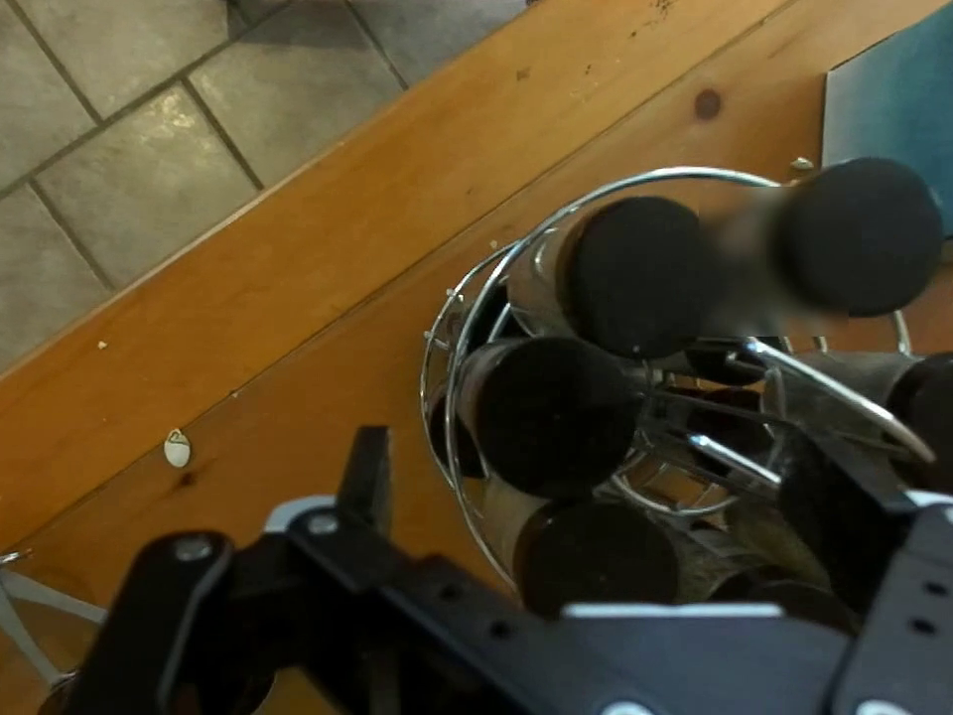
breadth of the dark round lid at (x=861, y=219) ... 4.6 centimeters
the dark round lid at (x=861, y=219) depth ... 20.1 centimeters
